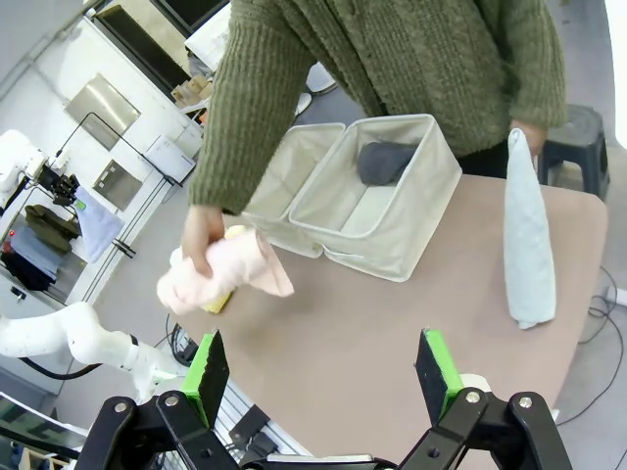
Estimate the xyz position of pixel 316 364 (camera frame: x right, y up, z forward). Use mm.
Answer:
(5, -221, 625)

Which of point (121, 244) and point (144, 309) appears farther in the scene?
point (121, 244)

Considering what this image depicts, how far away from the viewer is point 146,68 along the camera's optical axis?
3.608 m

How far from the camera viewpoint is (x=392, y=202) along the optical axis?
54.0cm

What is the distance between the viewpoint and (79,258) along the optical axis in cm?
373.6

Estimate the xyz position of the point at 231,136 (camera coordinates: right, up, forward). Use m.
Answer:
(-0.132, 0.170, 0.540)

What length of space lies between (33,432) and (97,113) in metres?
3.893

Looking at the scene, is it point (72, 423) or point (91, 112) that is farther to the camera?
point (91, 112)

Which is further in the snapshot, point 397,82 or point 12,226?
point 12,226

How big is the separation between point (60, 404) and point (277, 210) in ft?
14.488

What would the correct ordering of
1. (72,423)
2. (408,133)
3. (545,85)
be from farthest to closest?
(72,423) → (408,133) → (545,85)

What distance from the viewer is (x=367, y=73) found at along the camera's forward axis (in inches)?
24.57

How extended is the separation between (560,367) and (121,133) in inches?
178.41

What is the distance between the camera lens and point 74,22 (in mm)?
2939

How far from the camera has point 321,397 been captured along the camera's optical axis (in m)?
0.579

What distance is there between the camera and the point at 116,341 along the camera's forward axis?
89.8cm

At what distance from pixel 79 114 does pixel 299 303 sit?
410.9cm

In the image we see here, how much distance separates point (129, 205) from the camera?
158.41 inches

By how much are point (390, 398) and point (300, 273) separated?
0.354 meters

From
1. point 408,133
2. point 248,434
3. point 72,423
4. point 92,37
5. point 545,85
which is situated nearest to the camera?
point 545,85

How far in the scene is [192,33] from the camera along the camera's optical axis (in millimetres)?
2560

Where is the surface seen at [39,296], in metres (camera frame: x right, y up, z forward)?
(-3.303, -0.636, 3.349)

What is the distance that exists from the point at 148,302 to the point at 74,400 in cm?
170.5
